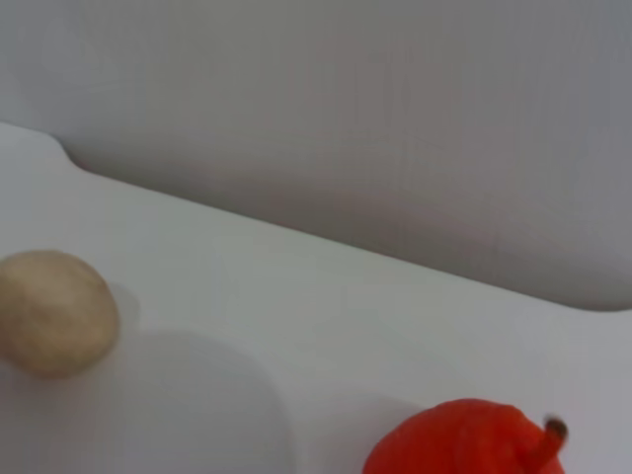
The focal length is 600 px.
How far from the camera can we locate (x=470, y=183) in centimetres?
29.4

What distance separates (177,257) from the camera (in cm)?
32.1

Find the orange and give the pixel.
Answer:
(464, 438)

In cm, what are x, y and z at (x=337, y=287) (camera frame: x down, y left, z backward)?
(2.5, -0.7, -30.2)

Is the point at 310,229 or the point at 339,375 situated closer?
the point at 339,375

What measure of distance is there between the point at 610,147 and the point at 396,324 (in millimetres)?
121

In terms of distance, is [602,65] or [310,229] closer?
[602,65]

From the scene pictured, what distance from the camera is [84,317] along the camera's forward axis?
0.853ft

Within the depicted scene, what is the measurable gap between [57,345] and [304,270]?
12.1 cm

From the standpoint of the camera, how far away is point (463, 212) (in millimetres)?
308

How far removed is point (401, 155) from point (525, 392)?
0.125 m

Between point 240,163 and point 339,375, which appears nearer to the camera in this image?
point 339,375

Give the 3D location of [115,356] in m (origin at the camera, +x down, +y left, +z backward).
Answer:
(0.055, 0.095, -0.277)

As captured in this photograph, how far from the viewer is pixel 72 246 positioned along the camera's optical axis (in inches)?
12.93

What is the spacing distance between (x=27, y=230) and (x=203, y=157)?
0.346 feet

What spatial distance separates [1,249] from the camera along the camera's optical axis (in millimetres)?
326

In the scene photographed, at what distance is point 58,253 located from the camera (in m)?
0.276

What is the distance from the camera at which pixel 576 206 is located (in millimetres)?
279
